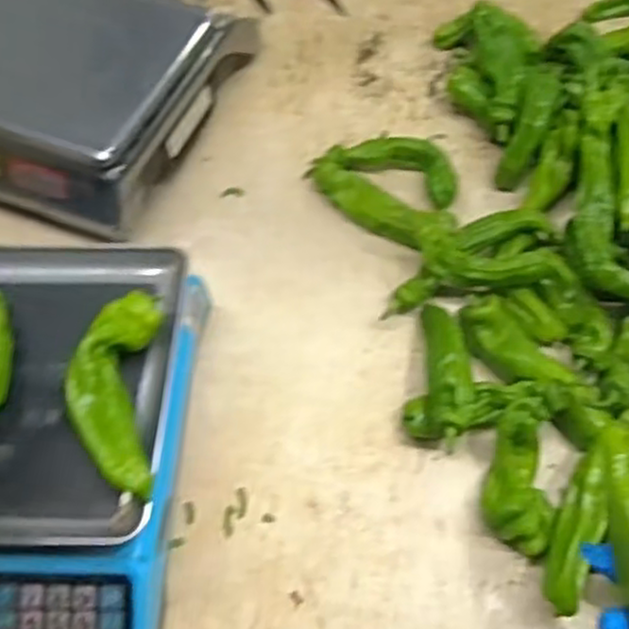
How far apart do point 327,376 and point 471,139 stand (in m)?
0.330

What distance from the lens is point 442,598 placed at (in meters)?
0.582

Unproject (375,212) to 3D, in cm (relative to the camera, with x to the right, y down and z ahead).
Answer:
(6.3, -10.5, 73.8)

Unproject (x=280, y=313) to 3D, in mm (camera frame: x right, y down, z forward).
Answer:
(-32, -2, 716)

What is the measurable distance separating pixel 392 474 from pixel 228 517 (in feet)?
0.464

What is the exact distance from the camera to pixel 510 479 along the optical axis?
0.592 metres

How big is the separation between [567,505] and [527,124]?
374mm

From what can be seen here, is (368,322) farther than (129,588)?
Yes

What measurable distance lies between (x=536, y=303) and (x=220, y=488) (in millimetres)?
330

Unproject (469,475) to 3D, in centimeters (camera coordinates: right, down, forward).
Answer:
(13.4, 13.8, 63.6)

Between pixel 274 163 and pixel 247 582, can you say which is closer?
pixel 247 582

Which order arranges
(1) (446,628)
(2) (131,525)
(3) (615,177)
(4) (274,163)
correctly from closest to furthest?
(2) (131,525)
(1) (446,628)
(3) (615,177)
(4) (274,163)

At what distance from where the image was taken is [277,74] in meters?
0.875

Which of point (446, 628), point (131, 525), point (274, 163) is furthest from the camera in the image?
point (274, 163)

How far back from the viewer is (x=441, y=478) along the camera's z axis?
0.635 metres

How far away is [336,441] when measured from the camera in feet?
2.133

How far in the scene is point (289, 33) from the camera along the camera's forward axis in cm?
91.1

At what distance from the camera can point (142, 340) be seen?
22.14 inches

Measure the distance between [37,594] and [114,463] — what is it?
0.115 metres

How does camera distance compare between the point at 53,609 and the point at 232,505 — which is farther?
the point at 232,505

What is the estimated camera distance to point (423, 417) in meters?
0.616

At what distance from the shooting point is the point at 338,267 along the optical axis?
28.67 inches

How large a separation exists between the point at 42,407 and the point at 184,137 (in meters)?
0.328
